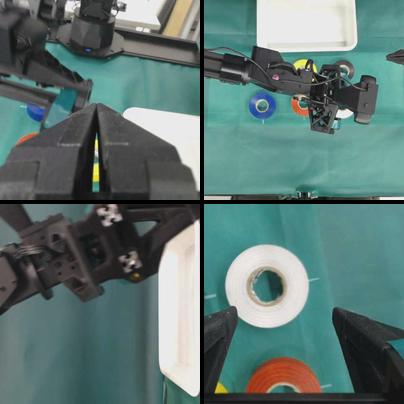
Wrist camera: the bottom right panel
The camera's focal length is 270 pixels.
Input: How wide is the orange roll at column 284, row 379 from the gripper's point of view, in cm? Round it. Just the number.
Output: 3
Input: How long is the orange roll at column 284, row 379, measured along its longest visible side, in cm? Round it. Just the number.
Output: 6
